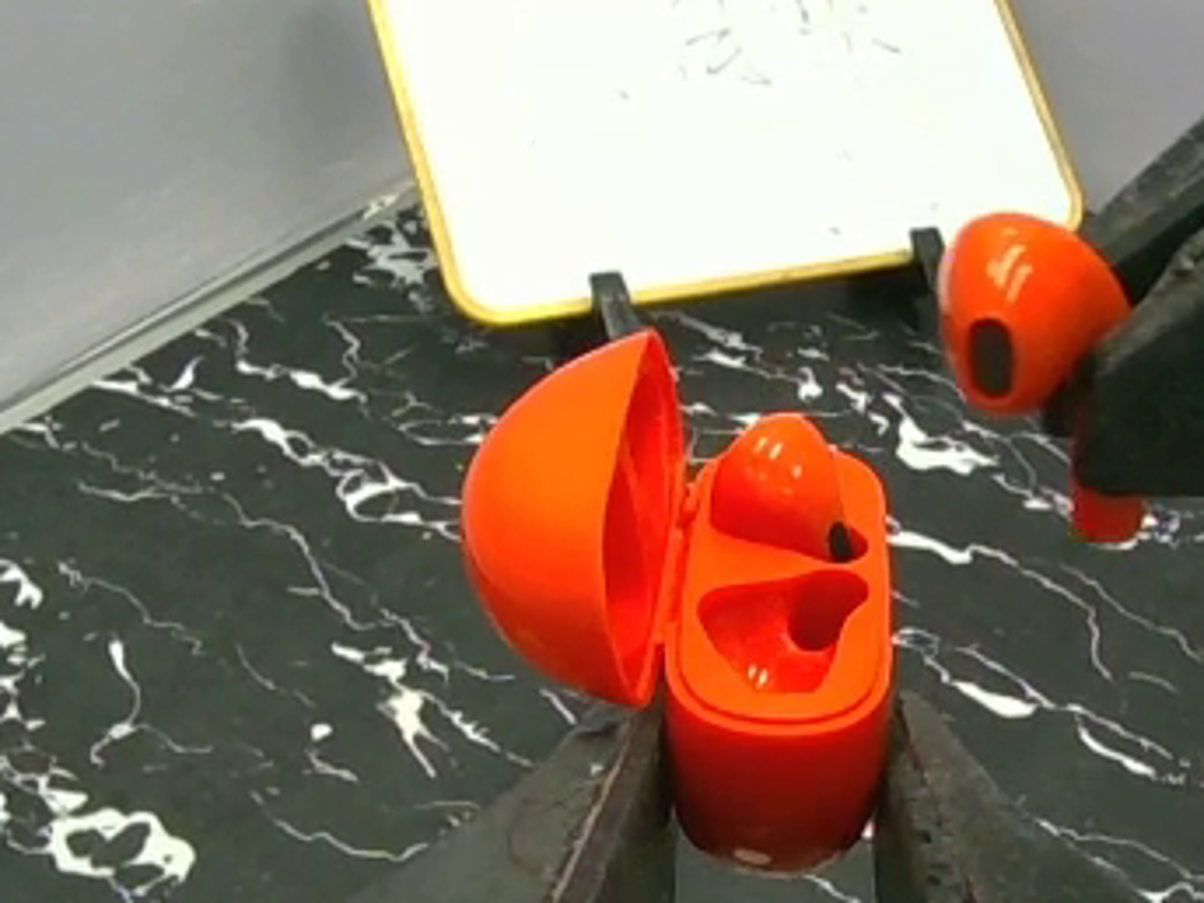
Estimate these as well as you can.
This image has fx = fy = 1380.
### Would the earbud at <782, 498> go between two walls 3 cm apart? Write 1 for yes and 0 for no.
1

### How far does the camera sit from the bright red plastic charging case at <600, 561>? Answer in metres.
It's about 0.113 m away.

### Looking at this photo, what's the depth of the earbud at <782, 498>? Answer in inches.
About 5.4 in.

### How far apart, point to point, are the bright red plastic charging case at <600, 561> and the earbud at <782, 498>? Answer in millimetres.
Roughly 29 mm in a straight line.

